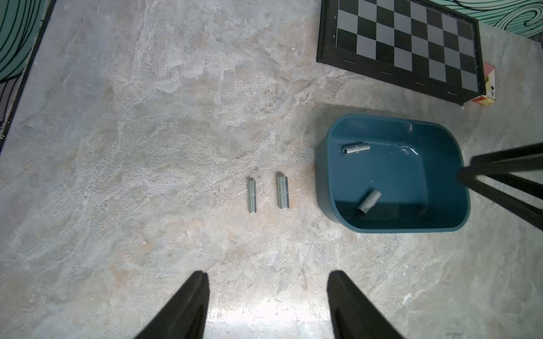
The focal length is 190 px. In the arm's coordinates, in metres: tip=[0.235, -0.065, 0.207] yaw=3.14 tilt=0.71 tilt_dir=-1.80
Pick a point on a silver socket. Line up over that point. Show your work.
Silver socket: pixel (281, 179)
Going straight down, the gripper lands at: (243, 239)
Gap right in the picture: about 0.058 m
Gap up in the picture: about 0.085 m
Picture right, in the arm's axes = (cos(yaw), sin(yaw)) = (cos(3.14), sin(3.14)) = (-1.000, 0.002)
Picture up, in the arm's axes = (-sin(yaw), cos(yaw)) = (-0.002, -1.000)
Move = gap right * picture right + gap up * picture up = 0.058 * (-1.000, 0.002) + 0.085 * (-0.002, -1.000) = (-0.058, -0.085) m
Target = tip + move = (0.235, -0.065) + (-0.058, -0.085) = (0.177, -0.150) m
Distance to move = sqrt((-0.058)^2 + (-0.085)^2) = 0.103 m
Lined up already (within 0.02 m)? 0.103 >= 0.02, so no
